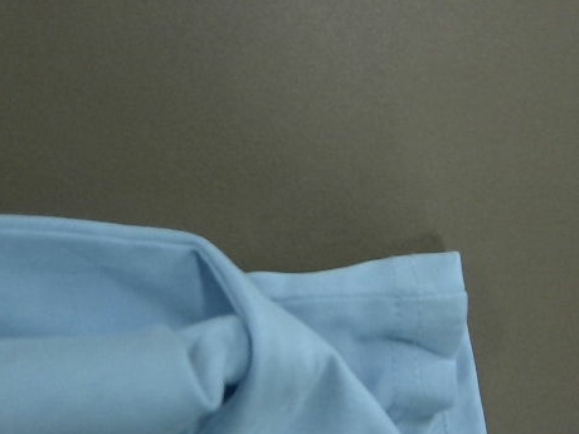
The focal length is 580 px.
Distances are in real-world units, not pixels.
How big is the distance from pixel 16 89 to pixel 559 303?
176 millimetres

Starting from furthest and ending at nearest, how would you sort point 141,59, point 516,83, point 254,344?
point 516,83 > point 141,59 > point 254,344

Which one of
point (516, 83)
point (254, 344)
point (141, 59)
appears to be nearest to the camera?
point (254, 344)

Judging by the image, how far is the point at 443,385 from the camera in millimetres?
169

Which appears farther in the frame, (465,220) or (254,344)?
(465,220)

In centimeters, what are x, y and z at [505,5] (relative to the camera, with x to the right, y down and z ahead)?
(7.0, -6.8, 18.6)

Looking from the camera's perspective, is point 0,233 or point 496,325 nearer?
point 0,233

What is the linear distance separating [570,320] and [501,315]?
2.5 cm

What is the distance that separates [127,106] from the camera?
165 millimetres

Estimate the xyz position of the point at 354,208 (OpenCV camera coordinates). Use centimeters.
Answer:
(2.0, -0.3, 17.6)

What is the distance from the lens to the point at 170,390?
135mm

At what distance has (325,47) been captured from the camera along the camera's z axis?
175 mm

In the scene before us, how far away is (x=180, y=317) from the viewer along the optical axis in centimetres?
15.8

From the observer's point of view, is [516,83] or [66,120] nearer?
[66,120]

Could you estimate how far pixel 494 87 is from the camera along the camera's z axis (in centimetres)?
18.5

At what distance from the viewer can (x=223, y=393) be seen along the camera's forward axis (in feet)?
0.48

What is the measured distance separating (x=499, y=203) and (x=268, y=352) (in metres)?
0.09

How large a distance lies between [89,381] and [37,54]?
0.09m

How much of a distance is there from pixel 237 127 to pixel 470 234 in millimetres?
80

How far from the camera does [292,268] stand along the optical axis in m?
0.17

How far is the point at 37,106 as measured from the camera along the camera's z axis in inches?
6.34

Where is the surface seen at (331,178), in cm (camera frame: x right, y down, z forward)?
(1.3, -1.2, 17.5)

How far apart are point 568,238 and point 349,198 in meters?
0.07
